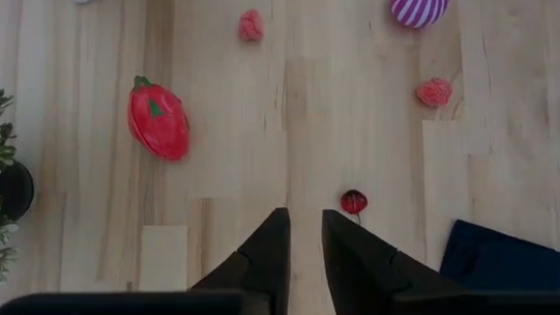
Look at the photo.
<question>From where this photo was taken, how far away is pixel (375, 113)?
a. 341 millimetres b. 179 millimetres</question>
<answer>a</answer>
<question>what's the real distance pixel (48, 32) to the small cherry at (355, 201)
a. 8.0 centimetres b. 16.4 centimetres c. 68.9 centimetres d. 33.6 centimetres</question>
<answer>d</answer>
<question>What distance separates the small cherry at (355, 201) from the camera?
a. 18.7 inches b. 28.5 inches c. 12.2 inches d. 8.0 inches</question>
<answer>c</answer>
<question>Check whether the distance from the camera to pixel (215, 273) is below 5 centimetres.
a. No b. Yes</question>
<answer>a</answer>
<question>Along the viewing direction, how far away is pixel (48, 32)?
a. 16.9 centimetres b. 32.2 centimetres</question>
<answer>b</answer>
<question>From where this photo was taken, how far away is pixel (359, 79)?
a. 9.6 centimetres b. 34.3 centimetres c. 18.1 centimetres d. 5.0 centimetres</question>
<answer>b</answer>
